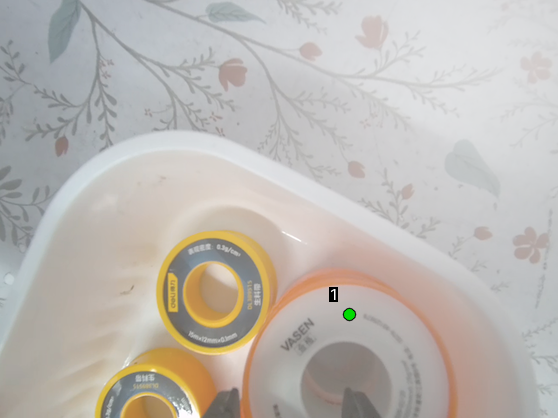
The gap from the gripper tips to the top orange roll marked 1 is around 35 mm.
